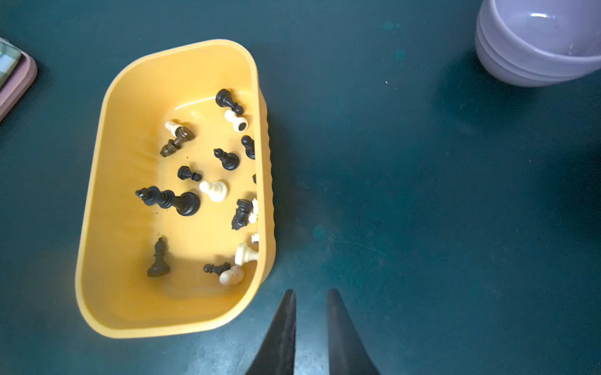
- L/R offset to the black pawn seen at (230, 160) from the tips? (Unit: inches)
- 3.4in to the left.
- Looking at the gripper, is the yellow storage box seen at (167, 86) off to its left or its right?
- Left.
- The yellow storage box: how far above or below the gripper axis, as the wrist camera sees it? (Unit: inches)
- 2.9in up.
